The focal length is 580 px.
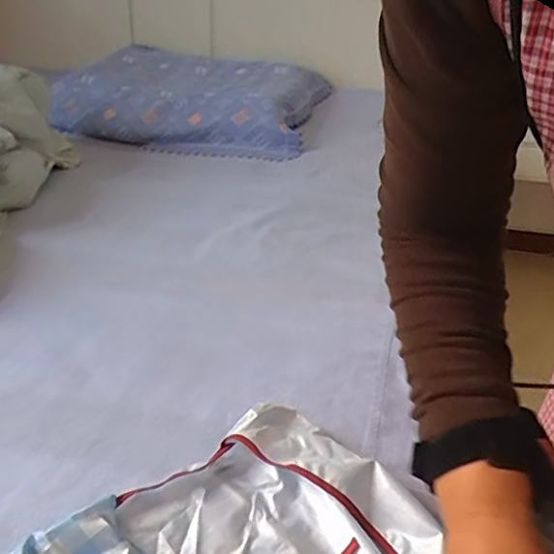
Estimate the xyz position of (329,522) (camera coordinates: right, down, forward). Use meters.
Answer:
(0.049, 0.229, 0.540)

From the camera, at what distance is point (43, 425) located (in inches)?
25.92

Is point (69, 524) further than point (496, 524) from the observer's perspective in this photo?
Yes

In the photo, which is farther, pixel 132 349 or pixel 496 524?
pixel 132 349

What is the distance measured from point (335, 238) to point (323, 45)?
0.88 metres

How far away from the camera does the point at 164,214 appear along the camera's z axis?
1139mm

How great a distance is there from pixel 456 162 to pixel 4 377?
621 mm

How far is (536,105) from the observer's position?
0.943ft

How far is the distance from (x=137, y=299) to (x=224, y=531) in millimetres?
446

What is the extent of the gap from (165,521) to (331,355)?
0.989 ft

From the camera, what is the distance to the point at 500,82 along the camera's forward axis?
29.4cm

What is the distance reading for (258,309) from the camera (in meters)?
0.85

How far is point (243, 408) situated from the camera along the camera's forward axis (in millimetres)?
689

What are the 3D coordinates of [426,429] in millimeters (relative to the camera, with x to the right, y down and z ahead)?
(95, 97, 368)

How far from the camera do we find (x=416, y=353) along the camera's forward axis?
1.289ft

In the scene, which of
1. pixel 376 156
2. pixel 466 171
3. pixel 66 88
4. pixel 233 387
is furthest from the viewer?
pixel 66 88

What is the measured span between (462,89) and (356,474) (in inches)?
15.20

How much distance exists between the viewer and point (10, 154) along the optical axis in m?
1.12

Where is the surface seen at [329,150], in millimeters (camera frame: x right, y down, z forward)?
(127, -305, 1397)

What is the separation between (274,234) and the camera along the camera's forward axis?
1060mm

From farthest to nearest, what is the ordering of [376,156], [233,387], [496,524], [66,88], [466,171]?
1. [66,88]
2. [376,156]
3. [233,387]
4. [466,171]
5. [496,524]

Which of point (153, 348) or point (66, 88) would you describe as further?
point (66, 88)

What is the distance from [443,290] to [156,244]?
74.3 cm
